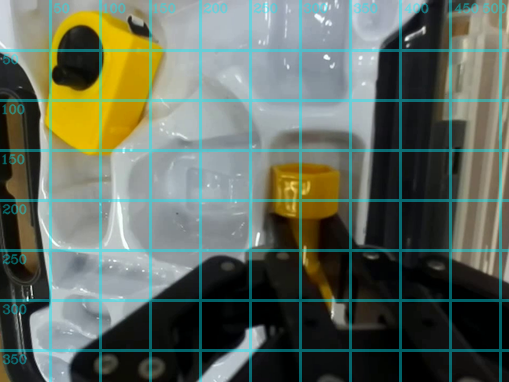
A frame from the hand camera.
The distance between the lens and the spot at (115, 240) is 18.3 cm.
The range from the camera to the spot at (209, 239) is 18.8 cm.
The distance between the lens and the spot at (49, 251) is 19.0 cm.
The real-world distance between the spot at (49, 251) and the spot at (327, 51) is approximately 16.3 cm.
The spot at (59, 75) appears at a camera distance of 16.8 cm.
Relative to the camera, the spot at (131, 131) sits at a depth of 18.4 cm.
